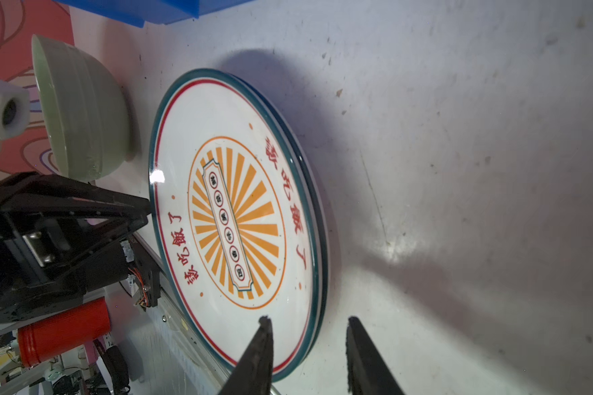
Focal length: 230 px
Operator: left/right + up/down from the tool axis to the pale green bowl at (81, 97)
Report lengths in millimetres. No need to be exact. Don't use digits.
Robot: two hundred thirty-nine millimetres to the left / seventy-two millimetres up
Operator: Still short of the white plate at (230, 192) after the jaws advance 200 millimetres straight ahead? (Y/N)
Robot: N
Operator: Should the hand be moved left or right to match up with the white plate at (230, 192)?
Robot: left
Operator: Would you say the end effector should go up or down, in its camera view, to point directly at the white plate at (230, 192)?
Robot: up
Operator: Quick check: fingertips to the pale green bowl at (81, 97), along the approach axis, how far in millimetres? No need to be exact. Don't use digits.
Robot: two hundred one millimetres
